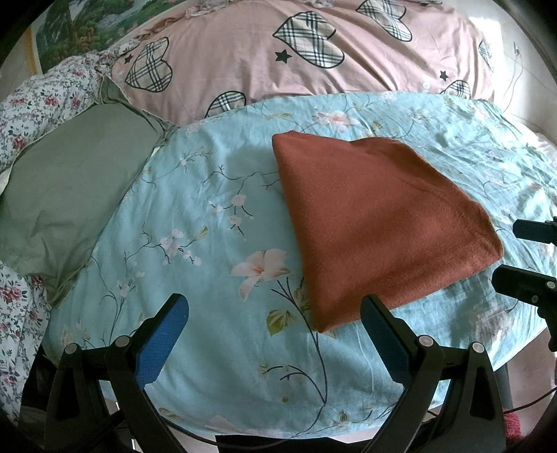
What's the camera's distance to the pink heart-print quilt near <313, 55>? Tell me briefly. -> That's 0.471 metres.
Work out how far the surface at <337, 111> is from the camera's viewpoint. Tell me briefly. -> About 0.503 metres from the camera.
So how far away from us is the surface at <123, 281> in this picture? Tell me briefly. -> The surface at <123, 281> sits about 0.274 metres away.
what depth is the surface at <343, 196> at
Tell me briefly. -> It's 0.248 metres away.
